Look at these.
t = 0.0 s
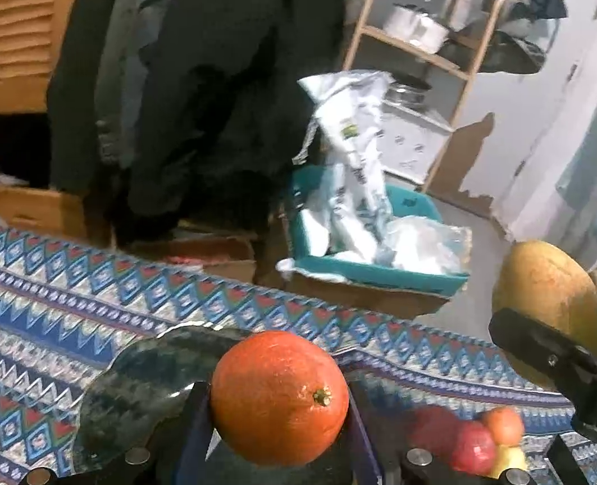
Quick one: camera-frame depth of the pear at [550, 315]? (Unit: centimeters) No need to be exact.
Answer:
roughly 12 cm
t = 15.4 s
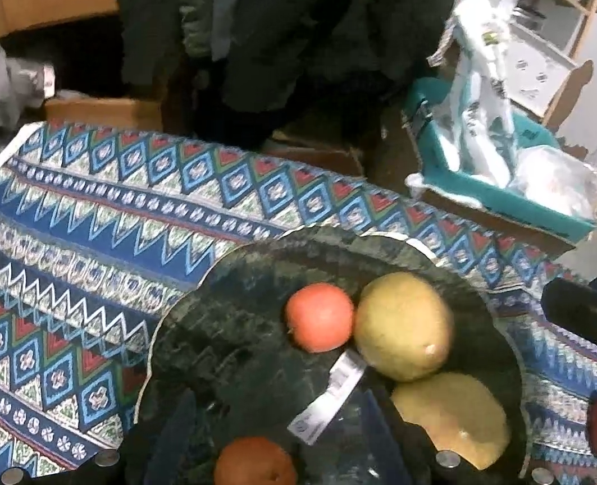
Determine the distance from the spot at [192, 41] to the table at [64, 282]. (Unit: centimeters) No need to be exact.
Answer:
roughly 38 cm
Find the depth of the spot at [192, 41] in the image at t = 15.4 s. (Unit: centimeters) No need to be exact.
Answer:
roughly 42 cm
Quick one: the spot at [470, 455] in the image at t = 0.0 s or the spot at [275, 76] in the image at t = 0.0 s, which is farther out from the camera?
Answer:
the spot at [275, 76] in the image at t = 0.0 s
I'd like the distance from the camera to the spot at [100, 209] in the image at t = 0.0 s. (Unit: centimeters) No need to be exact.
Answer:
roughly 75 cm
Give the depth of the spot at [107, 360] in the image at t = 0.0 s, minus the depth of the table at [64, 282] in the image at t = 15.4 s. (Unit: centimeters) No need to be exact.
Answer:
8 cm
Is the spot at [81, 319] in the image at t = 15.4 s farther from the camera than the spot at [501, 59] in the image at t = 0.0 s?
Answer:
nope
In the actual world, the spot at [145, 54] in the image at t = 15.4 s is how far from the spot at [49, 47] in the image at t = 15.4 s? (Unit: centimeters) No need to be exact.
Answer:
roughly 45 cm
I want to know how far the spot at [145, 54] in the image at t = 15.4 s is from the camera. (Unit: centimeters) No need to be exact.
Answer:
roughly 43 cm
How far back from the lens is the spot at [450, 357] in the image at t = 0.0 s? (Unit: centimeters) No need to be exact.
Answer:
roughly 42 cm
